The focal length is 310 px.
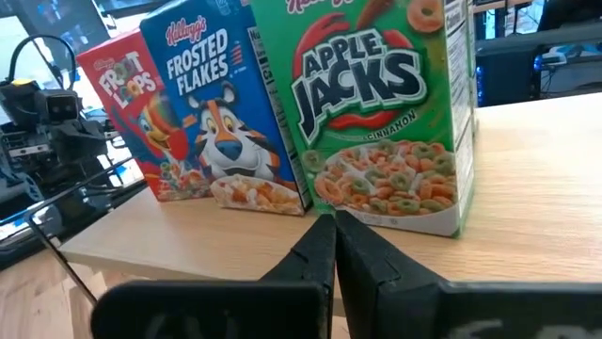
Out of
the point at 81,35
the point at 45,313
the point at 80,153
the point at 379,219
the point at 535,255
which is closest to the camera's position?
the point at 535,255

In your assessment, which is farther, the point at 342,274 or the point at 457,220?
the point at 457,220

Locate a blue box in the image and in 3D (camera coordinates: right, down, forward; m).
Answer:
(221, 123), at (-0.046, -0.025, 0.168)

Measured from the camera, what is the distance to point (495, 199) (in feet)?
0.486

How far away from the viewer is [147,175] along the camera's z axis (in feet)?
0.794

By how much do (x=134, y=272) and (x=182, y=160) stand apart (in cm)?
8.0

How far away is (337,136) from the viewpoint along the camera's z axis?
0.438 ft

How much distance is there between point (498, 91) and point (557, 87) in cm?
55.5

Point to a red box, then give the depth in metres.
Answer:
(133, 123), 0.219 metres

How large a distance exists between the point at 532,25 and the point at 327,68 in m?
3.351

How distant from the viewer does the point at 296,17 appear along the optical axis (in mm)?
116

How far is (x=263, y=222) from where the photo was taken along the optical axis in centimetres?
18.4

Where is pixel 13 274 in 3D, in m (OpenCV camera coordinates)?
(-0.514, 0.184, 0.534)

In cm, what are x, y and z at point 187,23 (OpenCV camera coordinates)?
(-5.7, -7.1, 14.8)

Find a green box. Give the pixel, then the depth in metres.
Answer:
(376, 113), 0.118 metres

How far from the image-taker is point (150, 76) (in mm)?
197

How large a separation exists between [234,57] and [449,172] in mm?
105

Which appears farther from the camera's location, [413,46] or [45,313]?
[45,313]

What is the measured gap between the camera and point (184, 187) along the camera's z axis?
0.776 feet

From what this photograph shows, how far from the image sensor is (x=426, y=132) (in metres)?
0.112
